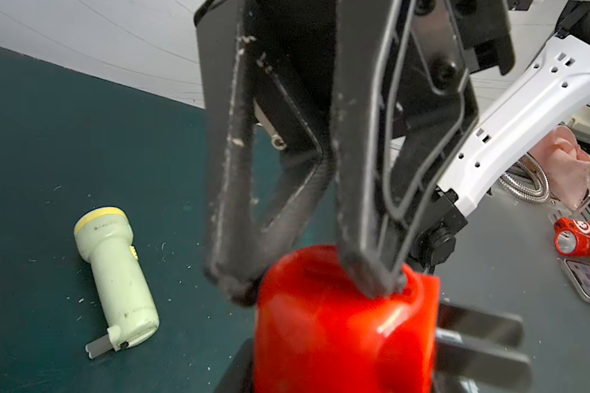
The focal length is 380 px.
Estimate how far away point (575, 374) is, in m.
0.465
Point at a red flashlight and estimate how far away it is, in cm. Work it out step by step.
Location: (328, 335)
Edges: (254, 368), (431, 379)
Span in pixels = √((431 − 254)² + (379 − 368)²) = 177 px
Actual span ≈ 3.4 cm
Distance from the camera = focal length × actual span / span in pixels = 380 × 3.4 / 177 = 7.3 cm
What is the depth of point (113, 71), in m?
0.660
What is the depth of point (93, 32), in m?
0.621
